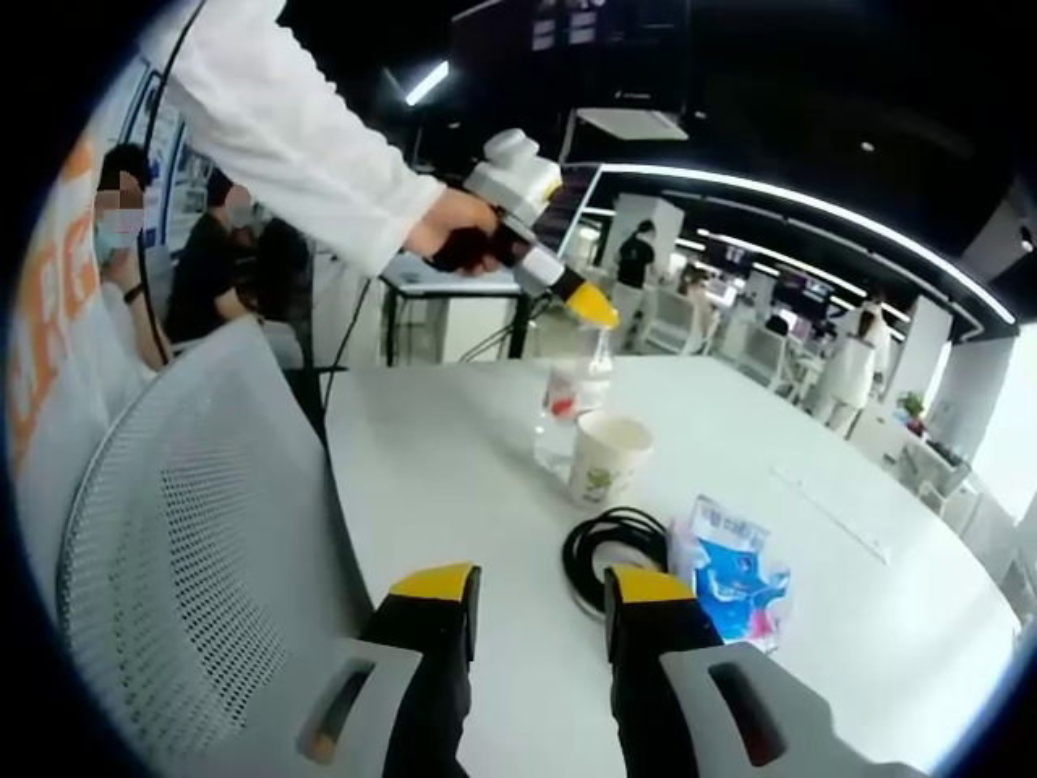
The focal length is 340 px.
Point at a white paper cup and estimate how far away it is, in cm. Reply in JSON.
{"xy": [621, 457], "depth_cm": 28.3}
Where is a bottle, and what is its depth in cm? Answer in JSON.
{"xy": [577, 381], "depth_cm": 31.6}
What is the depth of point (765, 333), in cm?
221.4
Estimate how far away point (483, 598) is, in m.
0.213
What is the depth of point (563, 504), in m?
0.322
